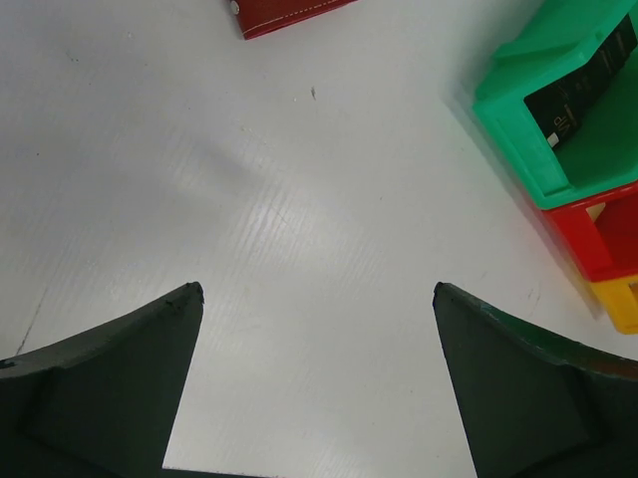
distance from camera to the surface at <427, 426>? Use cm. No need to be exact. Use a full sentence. In camera coordinates, the surface at <427, 426> has a depth of 38 cm.
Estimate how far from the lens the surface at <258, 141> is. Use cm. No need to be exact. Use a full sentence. The camera sees the surface at <258, 141> at a depth of 23 cm.
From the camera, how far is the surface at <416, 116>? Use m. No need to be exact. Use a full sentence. In this image, the depth of the surface at <416, 116> is roughly 0.28 m.
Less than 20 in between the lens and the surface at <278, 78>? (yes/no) Yes
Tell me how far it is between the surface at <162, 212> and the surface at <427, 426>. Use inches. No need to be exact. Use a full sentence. Taking depth into account, the surface at <162, 212> and the surface at <427, 426> are 13 in apart.
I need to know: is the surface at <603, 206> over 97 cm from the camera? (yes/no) No
